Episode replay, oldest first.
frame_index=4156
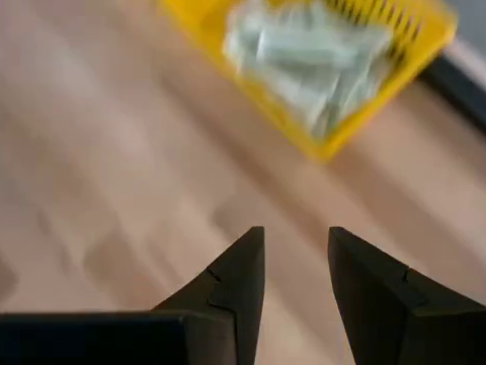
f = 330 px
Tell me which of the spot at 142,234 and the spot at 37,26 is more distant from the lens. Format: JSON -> {"value": "spot at 37,26"}
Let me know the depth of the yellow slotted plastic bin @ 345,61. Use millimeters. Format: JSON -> {"value_mm": 206}
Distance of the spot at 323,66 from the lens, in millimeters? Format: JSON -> {"value_mm": 206}
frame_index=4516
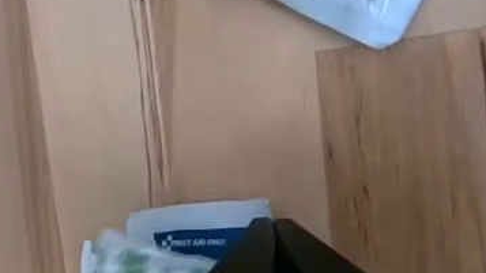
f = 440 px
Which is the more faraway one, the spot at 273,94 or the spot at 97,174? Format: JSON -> {"value": "spot at 97,174"}
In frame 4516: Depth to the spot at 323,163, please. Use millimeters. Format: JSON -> {"value_mm": 108}
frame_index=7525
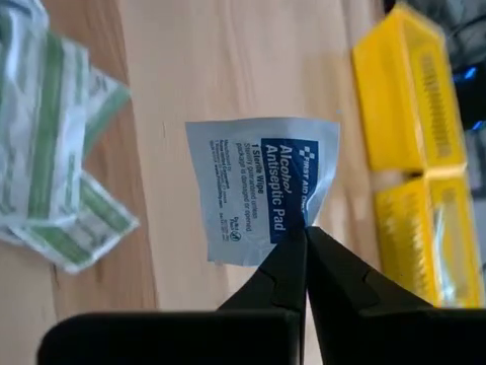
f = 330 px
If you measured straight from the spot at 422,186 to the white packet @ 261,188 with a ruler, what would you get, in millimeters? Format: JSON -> {"value_mm": 222}
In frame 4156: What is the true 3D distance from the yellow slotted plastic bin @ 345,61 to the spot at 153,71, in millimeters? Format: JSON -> {"value_mm": 150}
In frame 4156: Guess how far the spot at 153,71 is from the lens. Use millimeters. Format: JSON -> {"value_mm": 267}
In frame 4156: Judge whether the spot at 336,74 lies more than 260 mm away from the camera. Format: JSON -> {"value": false}
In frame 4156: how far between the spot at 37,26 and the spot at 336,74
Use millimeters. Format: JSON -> {"value_mm": 258}
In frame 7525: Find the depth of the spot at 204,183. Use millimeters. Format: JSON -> {"value_mm": 114}
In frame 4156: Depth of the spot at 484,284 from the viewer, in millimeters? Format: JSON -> {"value_mm": 205}
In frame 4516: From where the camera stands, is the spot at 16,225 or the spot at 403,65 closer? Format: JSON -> {"value": "spot at 403,65"}
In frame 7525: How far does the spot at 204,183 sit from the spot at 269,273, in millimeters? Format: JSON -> {"value_mm": 50}
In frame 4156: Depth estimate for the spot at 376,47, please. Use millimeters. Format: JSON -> {"value_mm": 206}
